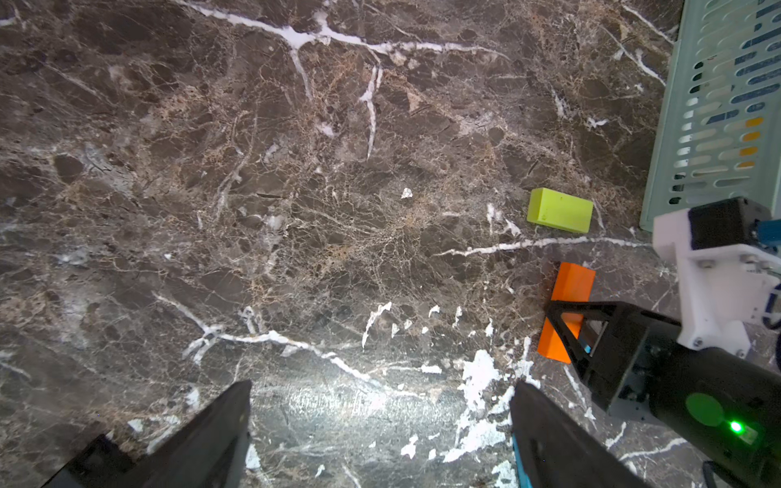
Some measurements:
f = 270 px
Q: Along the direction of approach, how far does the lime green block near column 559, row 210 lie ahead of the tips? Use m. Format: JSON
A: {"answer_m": 0.183}
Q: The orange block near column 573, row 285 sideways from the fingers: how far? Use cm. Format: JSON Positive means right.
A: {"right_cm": 18.6}
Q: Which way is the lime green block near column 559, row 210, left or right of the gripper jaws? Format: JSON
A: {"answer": "right"}
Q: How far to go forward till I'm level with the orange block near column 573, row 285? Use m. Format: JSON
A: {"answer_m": 0.157}
